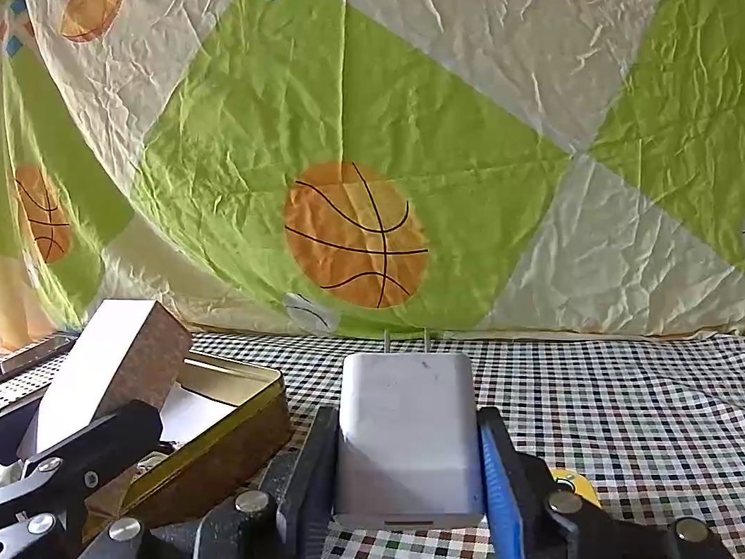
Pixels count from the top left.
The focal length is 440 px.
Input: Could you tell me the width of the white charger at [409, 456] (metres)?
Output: roughly 0.035 m
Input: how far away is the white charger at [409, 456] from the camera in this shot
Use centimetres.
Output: roughly 10.0 cm
